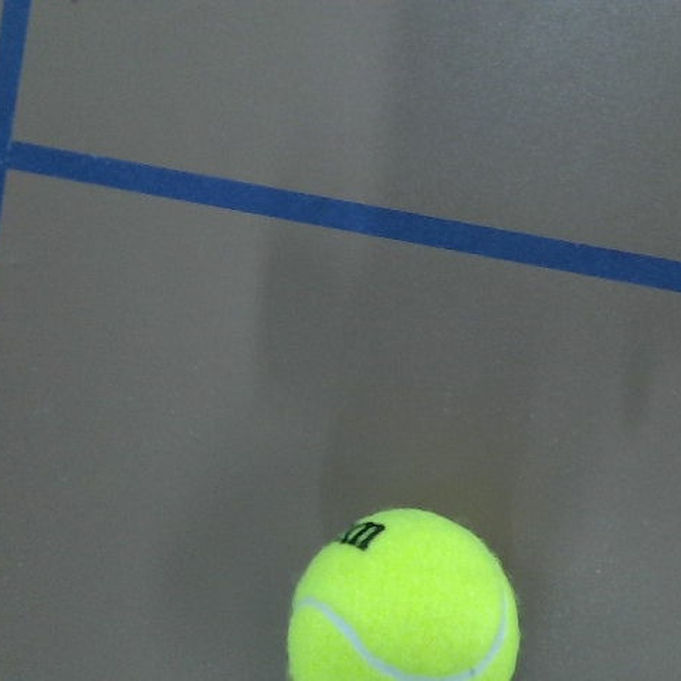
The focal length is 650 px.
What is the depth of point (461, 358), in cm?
22.7
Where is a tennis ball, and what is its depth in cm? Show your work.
Pixel: (405, 599)
Edge pixels: (294, 595), (512, 595)
Apparent size = 512 − 294 = 218 px
Physical size ≈ 6.3 cm
Depth = focal length × physical size / apparent size = 650 × 6.3 / 218 = 18.8 cm
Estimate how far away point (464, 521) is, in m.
0.231
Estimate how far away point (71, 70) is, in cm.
22.8
